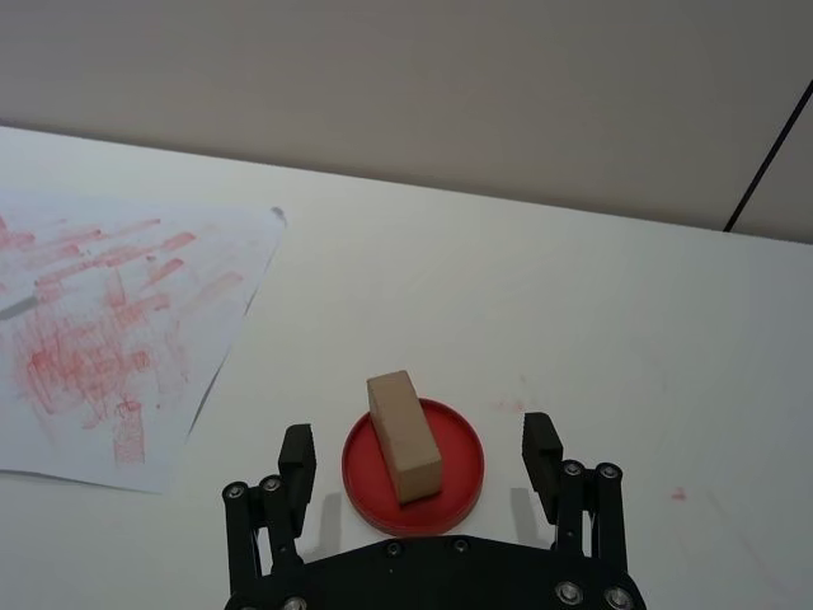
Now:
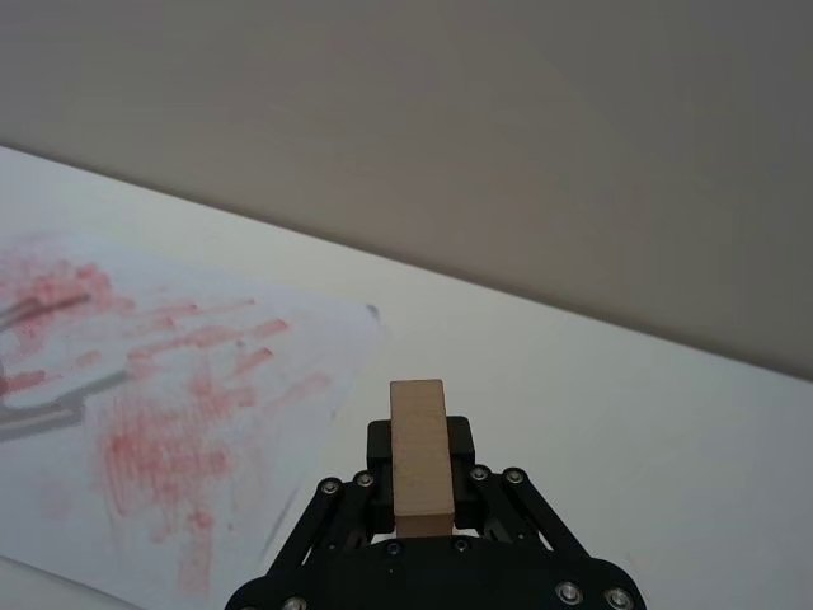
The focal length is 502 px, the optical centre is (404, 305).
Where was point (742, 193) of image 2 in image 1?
[593, 47]
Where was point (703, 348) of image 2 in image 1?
[587, 208]
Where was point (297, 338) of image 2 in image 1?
[207, 246]
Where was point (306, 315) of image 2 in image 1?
[213, 226]
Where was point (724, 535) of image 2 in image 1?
[602, 348]
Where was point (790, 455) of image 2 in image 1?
[658, 280]
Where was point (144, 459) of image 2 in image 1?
[66, 366]
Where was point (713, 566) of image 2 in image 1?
[591, 371]
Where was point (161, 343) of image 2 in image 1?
[69, 268]
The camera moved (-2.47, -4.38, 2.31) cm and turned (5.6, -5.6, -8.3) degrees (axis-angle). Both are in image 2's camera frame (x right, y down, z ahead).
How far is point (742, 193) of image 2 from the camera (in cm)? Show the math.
Same point in image 1: (593, 47)
Lens distortion: small
With the camera's turn undone = (593, 47) rotated by (-5.6, 5.6, 8.3) degrees = (674, 129)
Shift in x = 674 − 742 = -68 px
Pixels from centre = 674 − 404 = 270 px
Depth = (focal length × move right − pixels from centre × move ahead) / shift = (502 × (-2.47) − 270 × 2.31) / (-68) = (-1239.94 − 623.7) / (-68) = -1863.64 / (-68) = 27.4 cm
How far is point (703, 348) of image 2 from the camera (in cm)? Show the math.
Same point in image 1: (587, 208)
Lens distortion: small
With the camera's turn undone = (587, 208) rotated by (-5.6, 5.6, 8.3) degrees = (651, 287)
Shift in y = 287 − 348 = -61 px
Pixels from centre = 287 − 305 = -18 px
Depth = (focal length × move down − pixels from centre × move ahead) / shift = (502 × (-4.38) − (-18) × 2.31) / (-61) = (-2198.76 − (-41.58)) / (-61) = -2157.18 / (-61) = 35.4 cm
